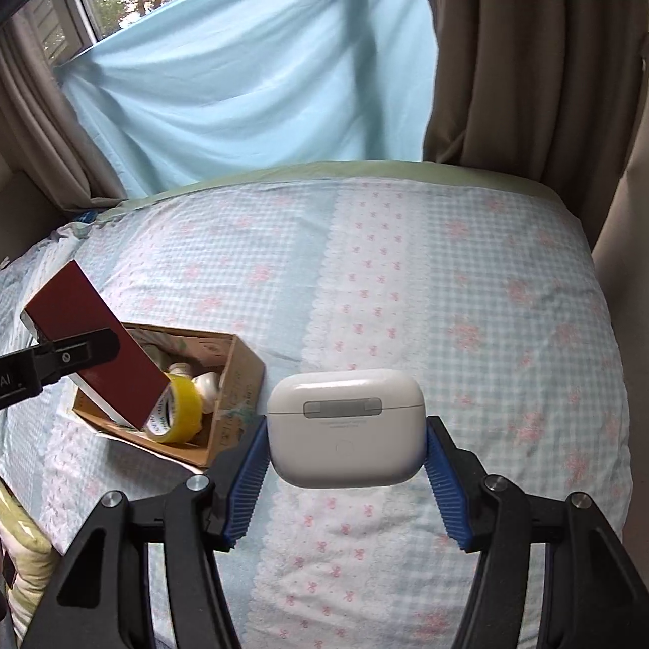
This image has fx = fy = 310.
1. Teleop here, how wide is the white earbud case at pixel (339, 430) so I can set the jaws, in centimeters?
5.5 cm wide.
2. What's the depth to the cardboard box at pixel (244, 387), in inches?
It's about 15.3 in away.
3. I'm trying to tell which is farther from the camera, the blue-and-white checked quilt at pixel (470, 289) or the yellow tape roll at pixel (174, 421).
The blue-and-white checked quilt is farther.
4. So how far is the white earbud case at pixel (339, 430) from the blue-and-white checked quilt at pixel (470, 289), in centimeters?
Close to 41.5 cm.
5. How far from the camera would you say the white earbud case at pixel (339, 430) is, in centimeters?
Estimated at 10.1 cm.
